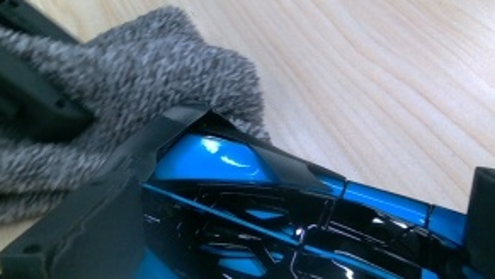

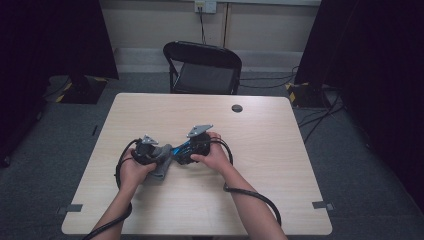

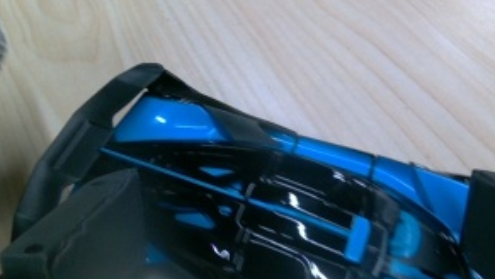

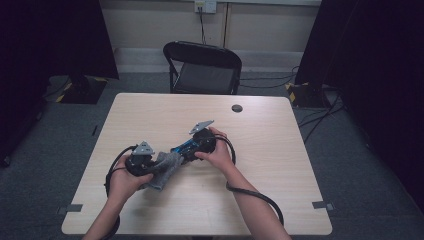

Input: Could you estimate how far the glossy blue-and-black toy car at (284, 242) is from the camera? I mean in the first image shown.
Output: 81mm
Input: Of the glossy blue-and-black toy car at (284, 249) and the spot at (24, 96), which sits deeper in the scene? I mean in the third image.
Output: The spot at (24, 96)
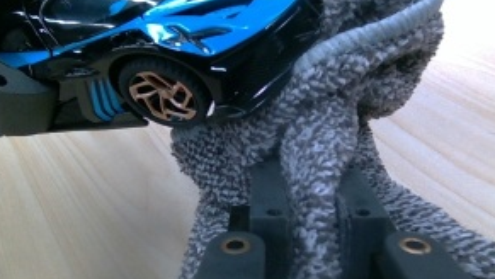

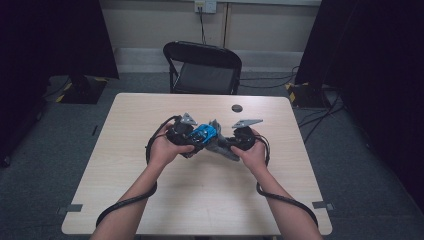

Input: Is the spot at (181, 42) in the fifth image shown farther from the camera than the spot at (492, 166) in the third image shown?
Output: No
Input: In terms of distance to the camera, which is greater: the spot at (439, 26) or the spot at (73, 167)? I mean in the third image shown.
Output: The spot at (439, 26)
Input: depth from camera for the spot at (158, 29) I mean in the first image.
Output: 144mm
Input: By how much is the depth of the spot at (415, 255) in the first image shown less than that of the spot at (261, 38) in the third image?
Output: 92mm
